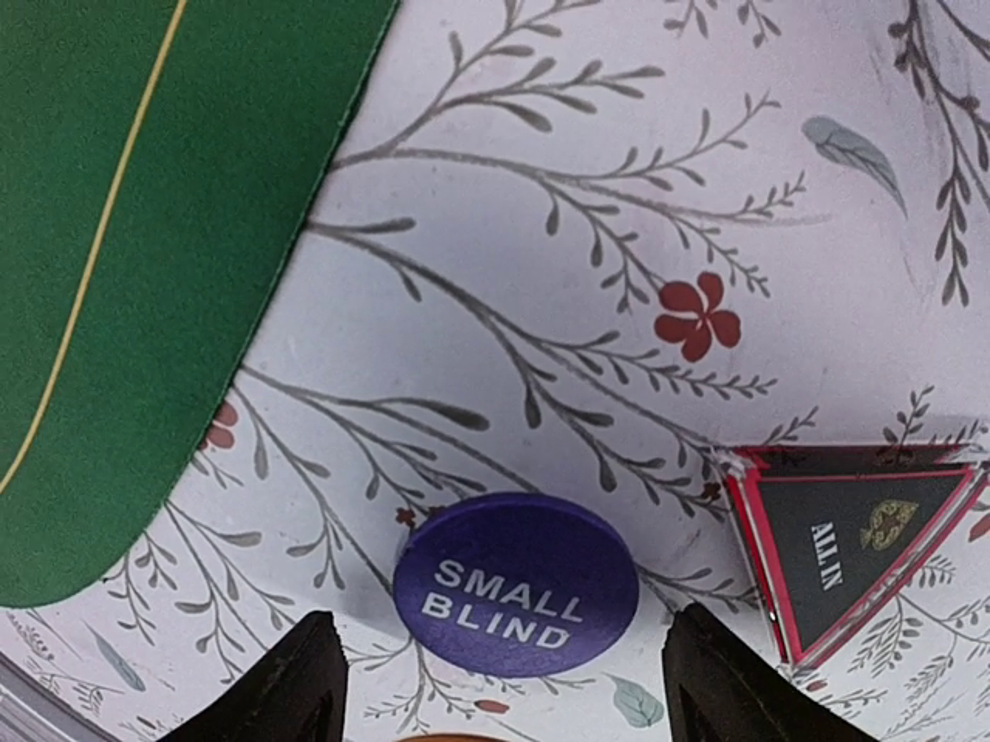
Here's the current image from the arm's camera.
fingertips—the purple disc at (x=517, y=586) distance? 1.3 cm
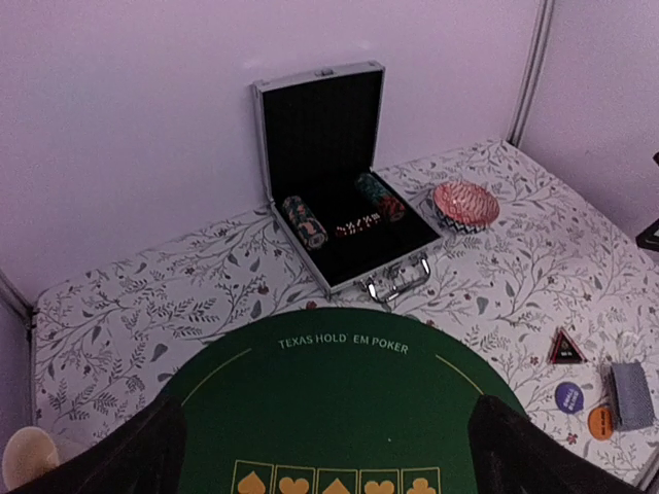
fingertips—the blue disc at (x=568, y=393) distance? 44.5 cm
